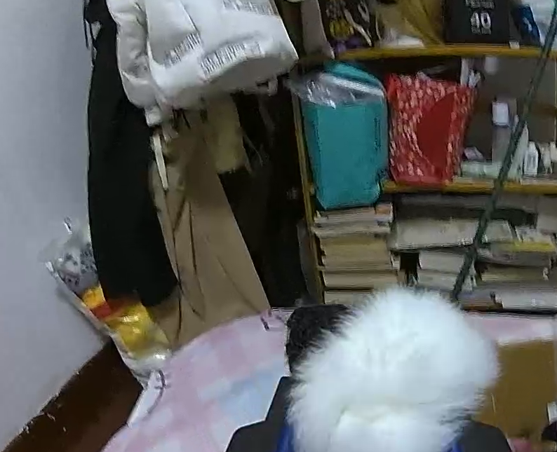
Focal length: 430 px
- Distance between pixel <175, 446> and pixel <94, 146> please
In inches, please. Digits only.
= 29.9
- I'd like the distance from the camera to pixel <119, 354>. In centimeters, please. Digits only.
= 120.6
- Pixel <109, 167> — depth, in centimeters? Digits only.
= 92.0
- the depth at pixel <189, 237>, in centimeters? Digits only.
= 105.4
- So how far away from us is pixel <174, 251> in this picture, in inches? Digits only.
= 40.9
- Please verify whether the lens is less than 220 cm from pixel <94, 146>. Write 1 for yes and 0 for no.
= 1
